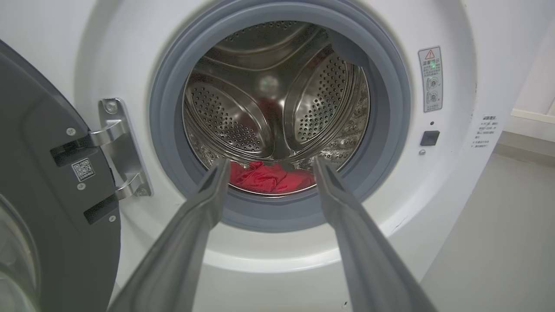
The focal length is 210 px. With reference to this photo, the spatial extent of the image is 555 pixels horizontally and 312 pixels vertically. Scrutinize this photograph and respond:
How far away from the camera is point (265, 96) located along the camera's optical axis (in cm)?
63.9

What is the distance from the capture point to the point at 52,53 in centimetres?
20.6

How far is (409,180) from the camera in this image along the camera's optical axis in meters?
0.335

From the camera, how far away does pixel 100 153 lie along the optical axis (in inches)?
9.11

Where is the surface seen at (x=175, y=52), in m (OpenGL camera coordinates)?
(-0.109, 0.107, -0.229)

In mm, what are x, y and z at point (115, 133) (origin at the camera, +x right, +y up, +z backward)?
(-189, 20, -248)

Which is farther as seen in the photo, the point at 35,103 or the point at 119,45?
the point at 119,45

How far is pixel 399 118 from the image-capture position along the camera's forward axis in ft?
0.919

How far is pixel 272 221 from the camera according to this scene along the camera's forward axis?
36.1 cm

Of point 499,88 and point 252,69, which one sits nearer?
point 499,88

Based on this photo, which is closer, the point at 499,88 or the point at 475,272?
the point at 499,88

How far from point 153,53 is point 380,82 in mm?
275

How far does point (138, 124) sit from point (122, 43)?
93mm

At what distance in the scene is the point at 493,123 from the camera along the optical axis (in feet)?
0.900

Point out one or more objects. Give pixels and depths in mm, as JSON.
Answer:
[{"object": "clothes", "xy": [271, 178], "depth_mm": 471}]

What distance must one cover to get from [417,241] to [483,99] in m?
0.258

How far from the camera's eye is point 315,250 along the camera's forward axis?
39.8 cm

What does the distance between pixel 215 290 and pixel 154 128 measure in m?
0.335
